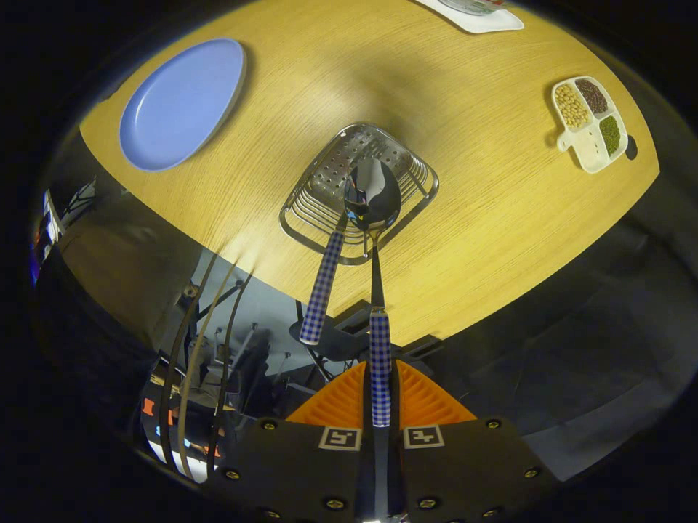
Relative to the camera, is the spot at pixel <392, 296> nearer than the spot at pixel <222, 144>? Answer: No.
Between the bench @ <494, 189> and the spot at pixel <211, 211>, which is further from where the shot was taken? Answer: The spot at pixel <211, 211>.
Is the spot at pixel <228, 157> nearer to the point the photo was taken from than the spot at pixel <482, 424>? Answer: No.
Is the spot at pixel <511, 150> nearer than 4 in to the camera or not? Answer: No.
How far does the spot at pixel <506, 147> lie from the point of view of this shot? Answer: Approximately 7.5 in.
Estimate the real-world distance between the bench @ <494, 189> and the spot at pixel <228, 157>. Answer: Approximately 12.1 in.
